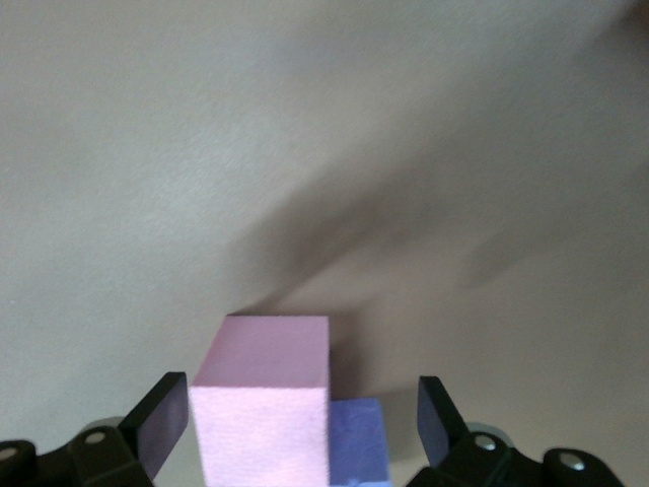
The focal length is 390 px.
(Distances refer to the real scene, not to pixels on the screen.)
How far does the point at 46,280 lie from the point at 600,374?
0.329 meters

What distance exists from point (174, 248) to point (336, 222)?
3.50 inches

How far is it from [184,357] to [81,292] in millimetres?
69

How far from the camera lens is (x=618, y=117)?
184mm

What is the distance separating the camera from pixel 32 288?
0.224m

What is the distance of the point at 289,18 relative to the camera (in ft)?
0.572

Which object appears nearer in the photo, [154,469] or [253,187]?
[154,469]

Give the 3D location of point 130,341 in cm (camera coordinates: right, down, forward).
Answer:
(-11.8, 5.6, 23.4)

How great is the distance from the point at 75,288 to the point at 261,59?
164 mm

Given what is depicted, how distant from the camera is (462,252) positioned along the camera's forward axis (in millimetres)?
209

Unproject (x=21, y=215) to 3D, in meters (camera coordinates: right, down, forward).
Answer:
(-0.165, -0.017, 0.210)

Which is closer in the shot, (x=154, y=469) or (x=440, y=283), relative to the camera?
(x=154, y=469)

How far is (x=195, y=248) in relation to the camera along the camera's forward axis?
0.699 ft

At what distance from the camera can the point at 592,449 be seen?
0.252m

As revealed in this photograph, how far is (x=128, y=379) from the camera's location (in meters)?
0.244

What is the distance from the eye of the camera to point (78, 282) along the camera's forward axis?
0.729 ft

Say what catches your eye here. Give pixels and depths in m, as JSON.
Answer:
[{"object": "purple cube", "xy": [266, 406], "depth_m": 0.171}]

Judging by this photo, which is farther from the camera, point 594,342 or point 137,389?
point 137,389
